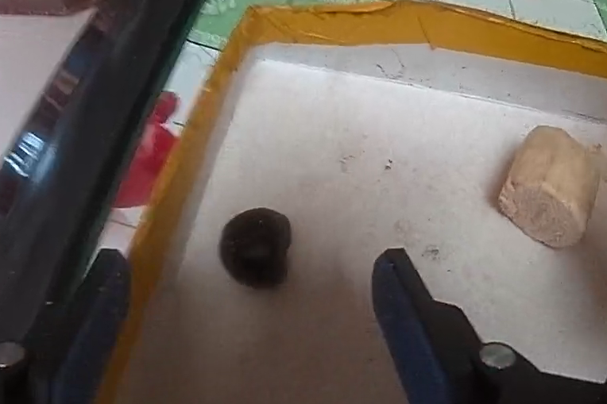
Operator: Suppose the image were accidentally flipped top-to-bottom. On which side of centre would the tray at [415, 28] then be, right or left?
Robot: right
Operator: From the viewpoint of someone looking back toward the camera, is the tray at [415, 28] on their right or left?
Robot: left
